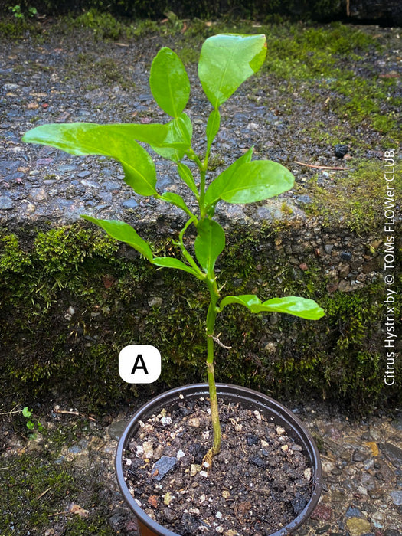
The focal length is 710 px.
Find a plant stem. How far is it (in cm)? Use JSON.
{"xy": [211, 367], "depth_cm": 45.2}
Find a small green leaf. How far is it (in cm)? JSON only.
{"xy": [106, 147], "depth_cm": 36.1}
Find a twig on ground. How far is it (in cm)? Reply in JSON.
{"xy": [321, 166], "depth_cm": 61.0}
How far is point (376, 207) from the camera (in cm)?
56.0
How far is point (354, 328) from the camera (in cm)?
58.3
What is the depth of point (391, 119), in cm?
67.1
